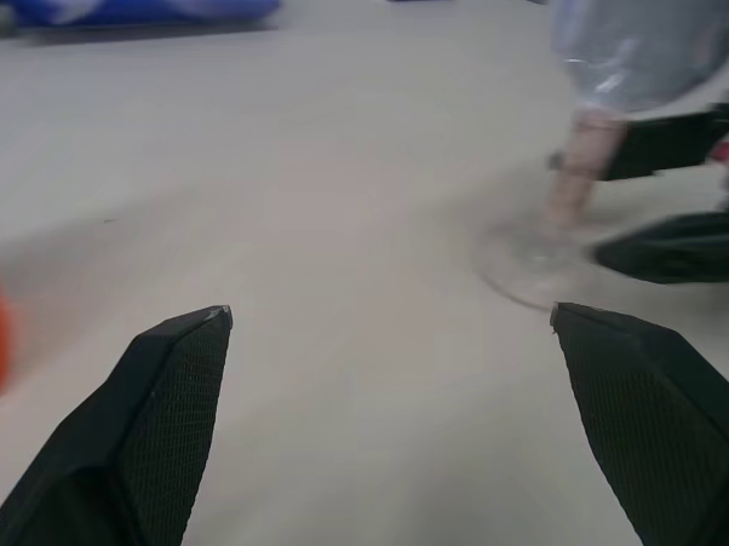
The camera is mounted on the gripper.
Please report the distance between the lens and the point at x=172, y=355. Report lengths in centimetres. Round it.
7 cm.

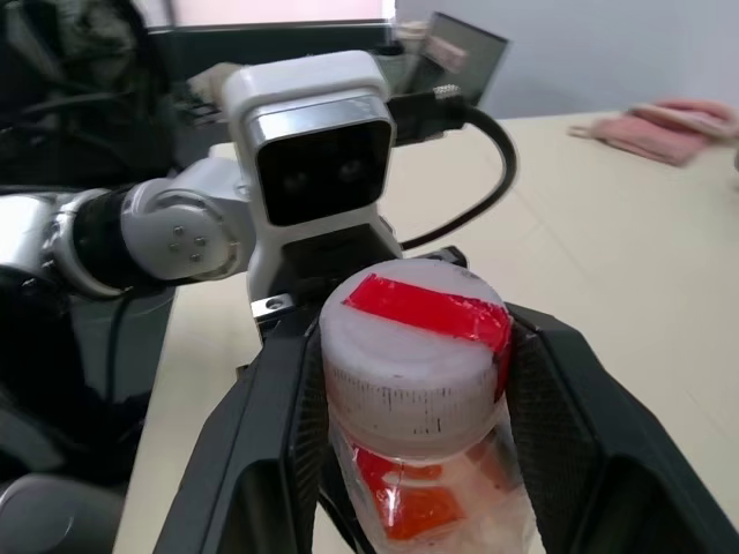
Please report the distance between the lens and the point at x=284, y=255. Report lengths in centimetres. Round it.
16 cm.

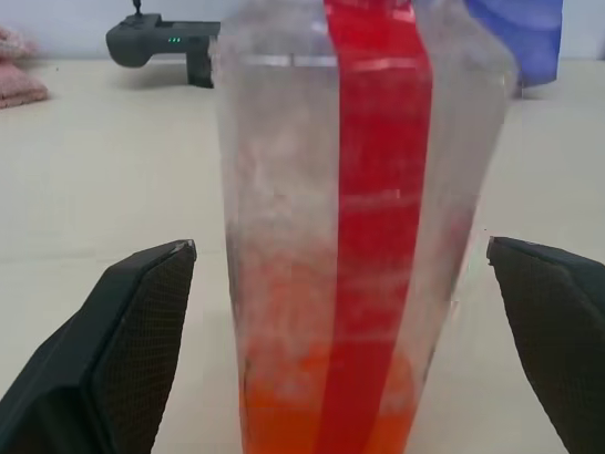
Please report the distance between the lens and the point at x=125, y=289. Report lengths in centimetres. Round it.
7 cm.

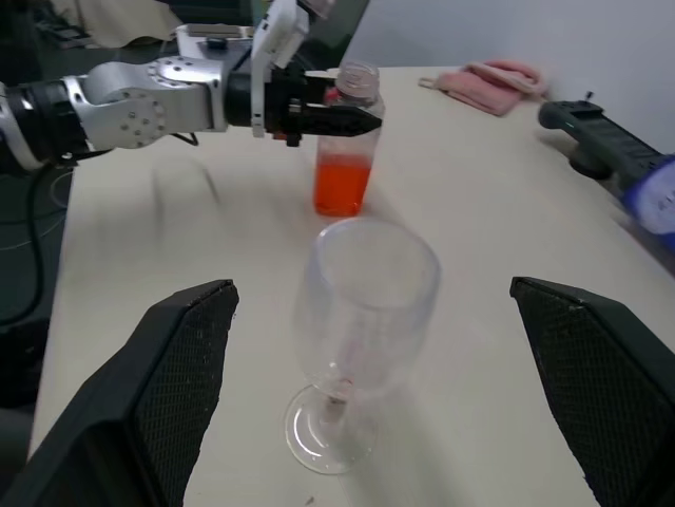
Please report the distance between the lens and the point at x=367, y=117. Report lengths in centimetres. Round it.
36 cm.

